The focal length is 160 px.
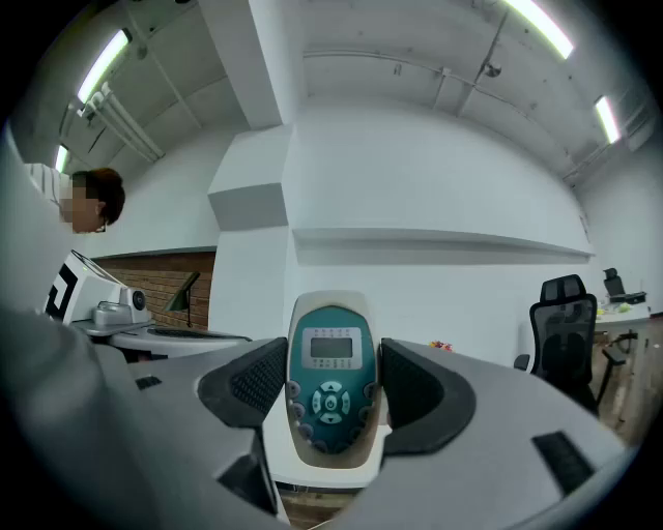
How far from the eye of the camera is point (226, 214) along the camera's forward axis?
69.5cm

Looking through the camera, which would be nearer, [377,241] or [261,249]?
[261,249]

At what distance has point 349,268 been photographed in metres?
0.87

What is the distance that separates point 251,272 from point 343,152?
2.920 feet

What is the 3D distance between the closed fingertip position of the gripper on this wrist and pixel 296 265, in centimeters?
77.3

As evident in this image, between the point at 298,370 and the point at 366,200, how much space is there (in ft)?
2.72

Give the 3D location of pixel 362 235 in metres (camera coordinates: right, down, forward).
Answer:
(0.153, -0.157, 0.834)

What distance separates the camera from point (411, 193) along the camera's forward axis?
0.79 meters

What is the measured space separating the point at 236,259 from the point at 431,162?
1337 mm

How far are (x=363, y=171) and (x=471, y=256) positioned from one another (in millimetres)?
904

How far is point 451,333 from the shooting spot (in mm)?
744

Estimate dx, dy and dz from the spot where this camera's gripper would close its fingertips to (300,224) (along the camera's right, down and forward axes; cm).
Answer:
(-15.9, -25.4, 65.3)

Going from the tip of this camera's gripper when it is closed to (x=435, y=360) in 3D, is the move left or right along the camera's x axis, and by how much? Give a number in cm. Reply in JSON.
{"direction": "right", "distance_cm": 5.0}

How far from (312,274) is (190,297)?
0.78 metres

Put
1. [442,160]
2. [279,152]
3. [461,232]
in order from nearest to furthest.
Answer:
[279,152] → [461,232] → [442,160]

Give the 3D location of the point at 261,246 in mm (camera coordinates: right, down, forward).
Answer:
(-349, -84, 711)

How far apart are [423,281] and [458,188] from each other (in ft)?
2.14

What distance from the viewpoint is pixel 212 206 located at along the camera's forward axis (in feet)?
2.17

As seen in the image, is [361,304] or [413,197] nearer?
[361,304]

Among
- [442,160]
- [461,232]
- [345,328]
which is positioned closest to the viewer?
[345,328]

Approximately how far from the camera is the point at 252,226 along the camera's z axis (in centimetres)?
73.4

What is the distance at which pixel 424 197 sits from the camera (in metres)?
0.78

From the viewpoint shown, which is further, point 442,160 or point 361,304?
point 442,160

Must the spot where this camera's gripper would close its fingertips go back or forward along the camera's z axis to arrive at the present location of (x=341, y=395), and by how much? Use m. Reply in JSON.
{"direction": "back", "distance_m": 0.036}

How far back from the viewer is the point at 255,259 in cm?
69.8

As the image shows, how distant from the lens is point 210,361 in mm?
46

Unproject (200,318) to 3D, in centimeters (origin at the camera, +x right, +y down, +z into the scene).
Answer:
(-88.3, 35.9, 81.7)
